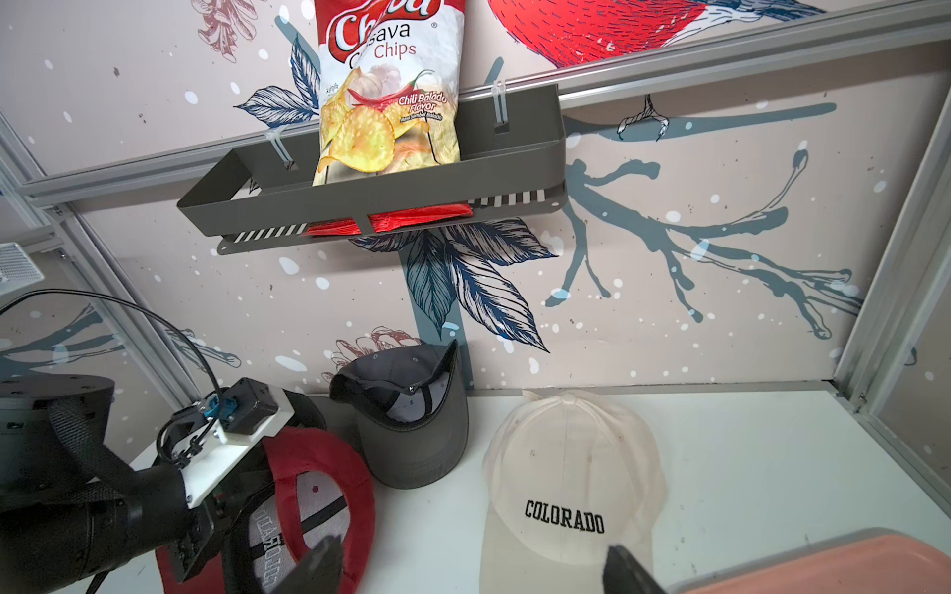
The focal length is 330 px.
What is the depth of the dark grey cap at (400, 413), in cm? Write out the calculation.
Actual span ≈ 20.7 cm
Opposite edges: (390, 349), (412, 487)
Apparent span = √((412 - 390)² + (487 - 349)²) = 140 px
Depth = focal length · actual span / apparent span = 330 · 20.7 / 140 = 48.8 cm
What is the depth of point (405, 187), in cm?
30.1
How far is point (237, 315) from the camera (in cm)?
63.8
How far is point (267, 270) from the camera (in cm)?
58.6
